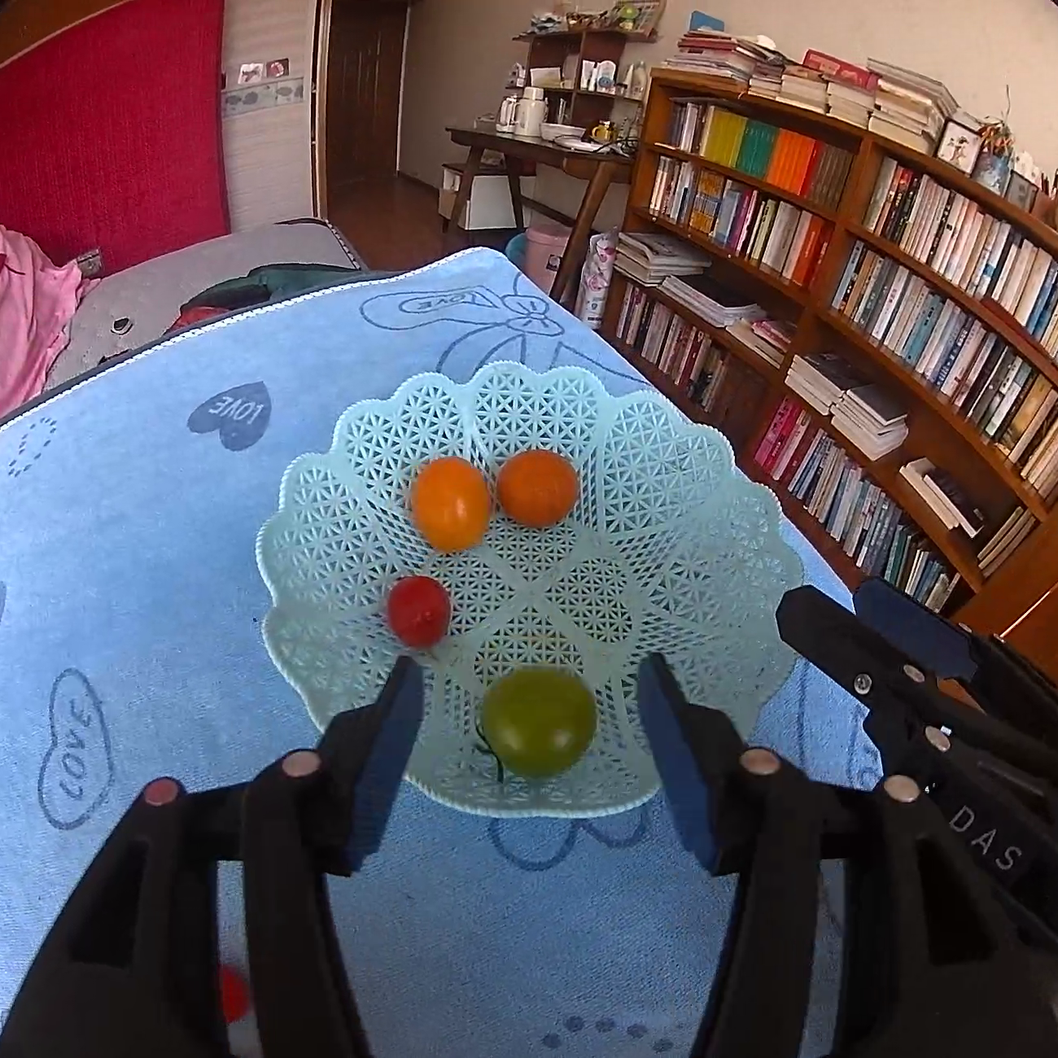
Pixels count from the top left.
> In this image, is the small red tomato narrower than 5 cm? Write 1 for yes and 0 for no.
1
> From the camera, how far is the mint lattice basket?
About 23.7 cm from the camera.
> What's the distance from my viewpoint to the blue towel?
Around 20.8 cm.
